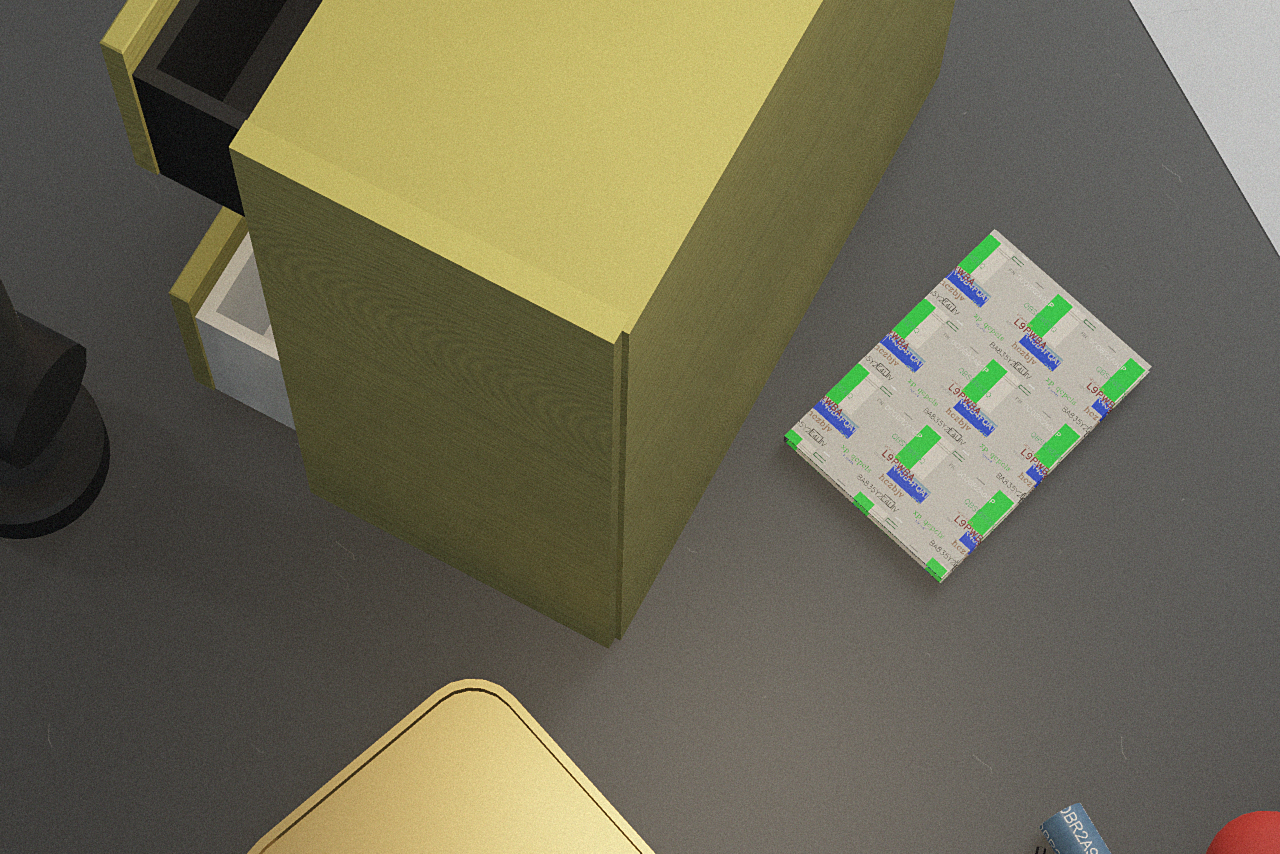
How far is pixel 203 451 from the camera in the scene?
6.660 feet

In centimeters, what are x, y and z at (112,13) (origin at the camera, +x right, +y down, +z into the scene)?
(-31.1, -24.4, 211.9)

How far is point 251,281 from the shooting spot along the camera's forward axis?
1.958 m

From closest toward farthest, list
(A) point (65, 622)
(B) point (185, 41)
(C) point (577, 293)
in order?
(C) point (577, 293) → (B) point (185, 41) → (A) point (65, 622)

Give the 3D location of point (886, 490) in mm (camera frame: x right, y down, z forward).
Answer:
(138, 36, 2017)

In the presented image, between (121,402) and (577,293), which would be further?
(121,402)

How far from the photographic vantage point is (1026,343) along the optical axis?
2.047 metres

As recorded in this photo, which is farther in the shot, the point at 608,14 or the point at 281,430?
the point at 281,430

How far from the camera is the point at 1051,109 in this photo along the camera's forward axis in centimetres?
210.6

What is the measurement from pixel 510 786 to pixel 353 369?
0.308 metres

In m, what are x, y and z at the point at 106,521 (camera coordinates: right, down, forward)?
(-0.299, 0.053, 2.016)

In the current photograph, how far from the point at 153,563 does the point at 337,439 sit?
17.3 cm

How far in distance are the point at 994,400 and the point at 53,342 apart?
0.534m

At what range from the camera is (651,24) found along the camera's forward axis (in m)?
1.588

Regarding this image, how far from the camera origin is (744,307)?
1824mm

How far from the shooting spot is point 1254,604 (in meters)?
2.008

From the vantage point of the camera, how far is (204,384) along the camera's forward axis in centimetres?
202.3

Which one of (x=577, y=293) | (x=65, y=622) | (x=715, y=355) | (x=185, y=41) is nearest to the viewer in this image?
(x=577, y=293)

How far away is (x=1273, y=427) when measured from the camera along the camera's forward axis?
80.43 inches

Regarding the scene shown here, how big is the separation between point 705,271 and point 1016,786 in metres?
0.454

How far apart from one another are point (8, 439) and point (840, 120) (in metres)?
0.460

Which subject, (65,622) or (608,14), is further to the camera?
(65,622)

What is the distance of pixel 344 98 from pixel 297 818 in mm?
521
